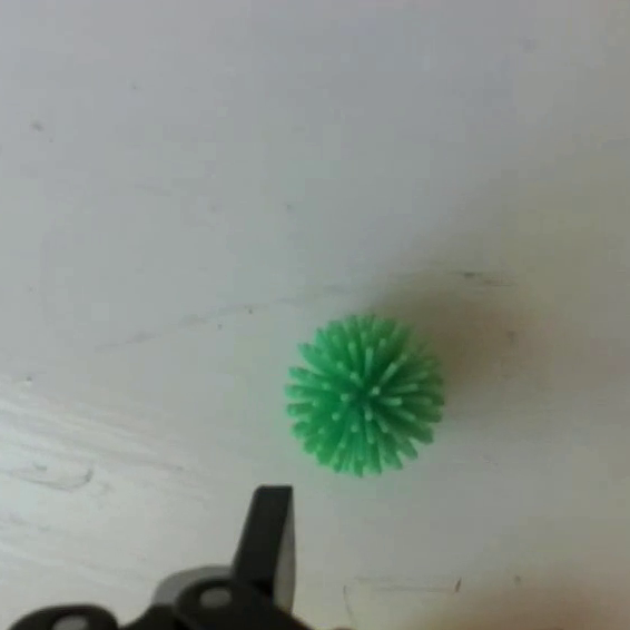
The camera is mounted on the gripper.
To fit around the spiky green toy at pixel (365, 394), the fingers should spread 4 centimetres.
The camera depth at the spiky green toy at pixel (365, 394) is 19 centimetres.
